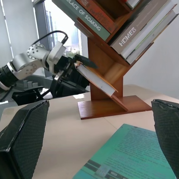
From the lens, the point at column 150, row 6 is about 43 centimeters away.
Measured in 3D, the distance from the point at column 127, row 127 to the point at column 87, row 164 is 16 centimeters.
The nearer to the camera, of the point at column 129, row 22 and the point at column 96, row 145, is the point at column 96, row 145.
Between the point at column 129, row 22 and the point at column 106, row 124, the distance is 33 centimeters.
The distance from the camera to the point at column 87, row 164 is 29 centimeters.
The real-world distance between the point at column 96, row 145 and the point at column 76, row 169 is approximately 9 centimeters.
